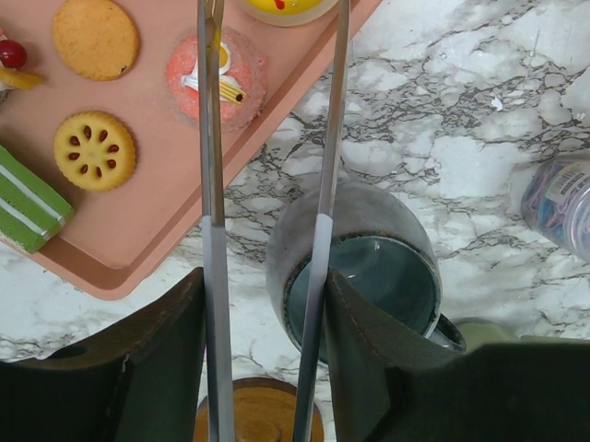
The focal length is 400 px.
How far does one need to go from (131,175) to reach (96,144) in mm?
27

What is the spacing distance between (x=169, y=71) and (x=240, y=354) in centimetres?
21.1

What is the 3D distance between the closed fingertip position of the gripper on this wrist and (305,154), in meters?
0.126

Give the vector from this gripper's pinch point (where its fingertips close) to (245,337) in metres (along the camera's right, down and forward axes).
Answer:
(-0.027, 0.068, 0.154)

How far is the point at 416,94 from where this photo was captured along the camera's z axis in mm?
246

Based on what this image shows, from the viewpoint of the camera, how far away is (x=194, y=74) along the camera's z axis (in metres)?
0.192

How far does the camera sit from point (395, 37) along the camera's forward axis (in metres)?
0.234

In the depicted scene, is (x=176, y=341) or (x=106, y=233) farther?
(x=106, y=233)

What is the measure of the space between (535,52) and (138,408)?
0.276m

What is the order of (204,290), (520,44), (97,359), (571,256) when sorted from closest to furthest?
(97,359) → (204,290) → (520,44) → (571,256)

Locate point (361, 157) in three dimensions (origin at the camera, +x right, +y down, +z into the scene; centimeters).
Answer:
(4.3, -4.1, 25.8)

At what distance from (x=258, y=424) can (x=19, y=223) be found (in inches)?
9.20

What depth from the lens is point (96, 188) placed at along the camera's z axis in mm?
227

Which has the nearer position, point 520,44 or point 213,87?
point 213,87

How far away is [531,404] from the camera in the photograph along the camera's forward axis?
32 mm

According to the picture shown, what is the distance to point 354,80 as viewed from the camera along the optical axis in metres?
0.242

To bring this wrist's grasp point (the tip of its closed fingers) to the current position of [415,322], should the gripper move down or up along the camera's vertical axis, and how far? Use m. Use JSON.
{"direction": "down", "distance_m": 0.034}

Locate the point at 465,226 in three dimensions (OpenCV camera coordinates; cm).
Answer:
(11.7, 0.4, 27.7)

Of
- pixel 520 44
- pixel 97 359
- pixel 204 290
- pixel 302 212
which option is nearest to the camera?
pixel 97 359

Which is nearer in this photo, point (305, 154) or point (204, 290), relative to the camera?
point (204, 290)

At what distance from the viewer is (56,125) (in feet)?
0.737

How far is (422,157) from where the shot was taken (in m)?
0.259

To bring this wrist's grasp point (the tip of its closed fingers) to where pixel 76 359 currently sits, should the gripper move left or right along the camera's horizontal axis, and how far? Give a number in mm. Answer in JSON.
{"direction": "left", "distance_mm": 26}

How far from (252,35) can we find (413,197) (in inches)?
5.63

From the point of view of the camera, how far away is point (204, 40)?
0.125 meters

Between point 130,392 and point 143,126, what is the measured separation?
0.193m

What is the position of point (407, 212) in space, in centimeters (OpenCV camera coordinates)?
(6.1, -0.5, 21.8)
